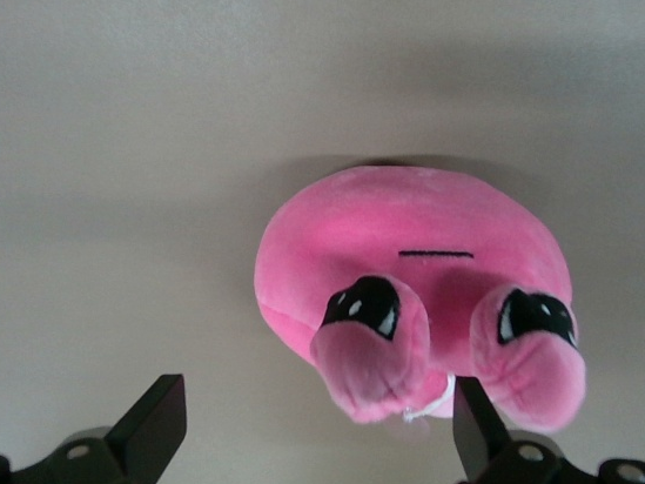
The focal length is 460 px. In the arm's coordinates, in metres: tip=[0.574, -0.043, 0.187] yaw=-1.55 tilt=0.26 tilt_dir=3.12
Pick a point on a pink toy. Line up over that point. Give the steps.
Pink toy: at (374, 304)
Spot straight below the gripper: (321, 383)
Error right in the image ≈ 0.021 m
Error up in the image ≈ 0.026 m
Image right, in the arm's axes = (cos(yaw), sin(yaw)) = (cos(-1.55), sin(-1.55)) = (0.021, -1.000)
Image up, in the arm's axes = (-sin(yaw), cos(yaw)) = (1.000, 0.021)
Move = error right × image right + error up × image up = 0.021 × (0.021, -1.000) + 0.026 × (1.000, 0.021) = (0.026, -0.020) m
New position = tip + move = (0.574, -0.043) + (0.026, -0.020) = (0.600, -0.063) m
Distance to move = √(0.026² + (-0.020)²) = 0.033 m
Lined up to begin with (within 0.02 m)? 0.033 ≥ 0.02, so no
